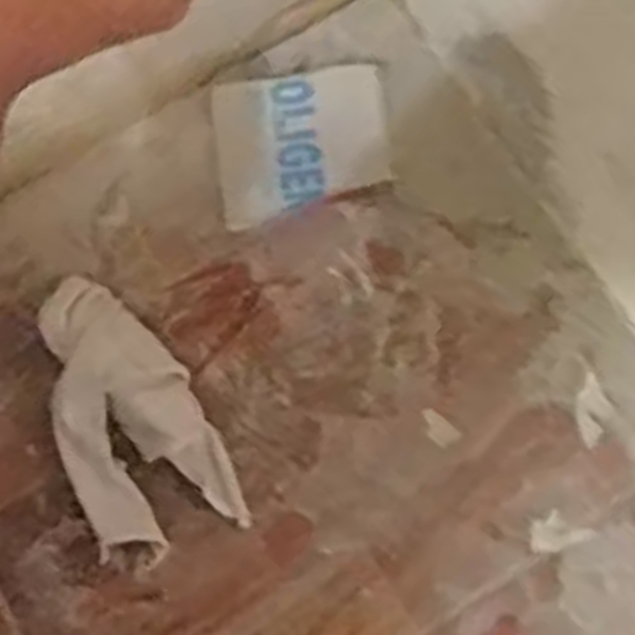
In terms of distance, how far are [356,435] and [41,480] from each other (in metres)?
0.17

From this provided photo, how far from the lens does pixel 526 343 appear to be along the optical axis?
61.4 centimetres

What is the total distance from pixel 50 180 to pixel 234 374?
15.7cm

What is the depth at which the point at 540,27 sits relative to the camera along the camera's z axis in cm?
51.5

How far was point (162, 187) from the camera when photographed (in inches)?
25.17

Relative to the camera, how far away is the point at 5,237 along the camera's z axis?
63.8 cm

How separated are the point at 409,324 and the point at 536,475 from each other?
0.10 m

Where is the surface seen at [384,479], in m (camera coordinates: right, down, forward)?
(0.036, 0.086, 0.602)

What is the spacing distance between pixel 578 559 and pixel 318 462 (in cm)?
14.5

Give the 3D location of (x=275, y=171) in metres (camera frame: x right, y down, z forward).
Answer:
(-0.024, -0.084, 0.638)

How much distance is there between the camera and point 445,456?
60.3cm

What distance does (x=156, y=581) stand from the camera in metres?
0.59

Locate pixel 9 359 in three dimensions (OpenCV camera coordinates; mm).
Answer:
(-171, 23, 623)

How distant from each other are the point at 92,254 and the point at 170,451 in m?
0.13

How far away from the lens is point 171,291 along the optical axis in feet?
2.06

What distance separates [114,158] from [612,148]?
0.28 metres

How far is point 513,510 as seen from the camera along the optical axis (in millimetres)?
599

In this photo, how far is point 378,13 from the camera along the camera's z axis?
2.158 feet
